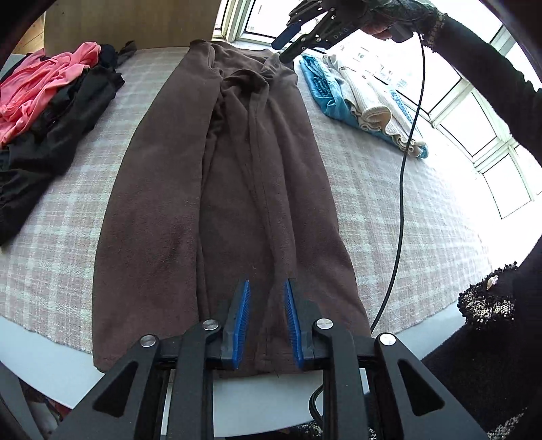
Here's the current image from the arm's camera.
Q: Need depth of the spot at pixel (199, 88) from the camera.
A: approximately 8.5 in
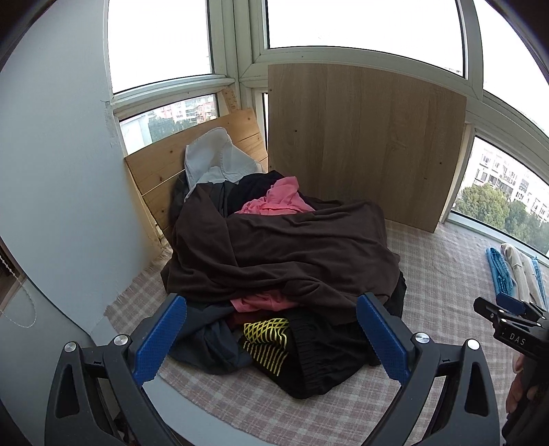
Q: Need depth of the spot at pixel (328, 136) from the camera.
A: approximately 19.9 in
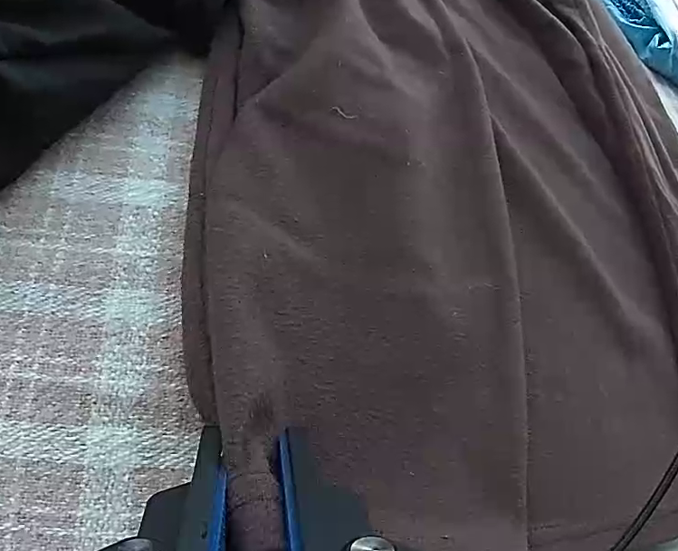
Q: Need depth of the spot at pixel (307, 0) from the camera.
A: approximately 8.3 in
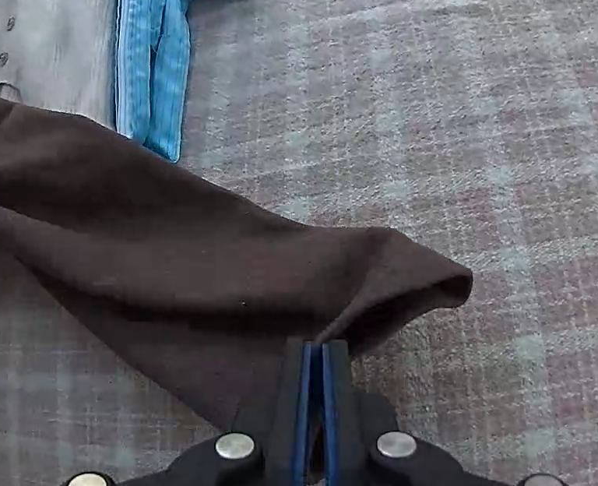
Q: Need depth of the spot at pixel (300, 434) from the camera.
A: approximately 3.3 in
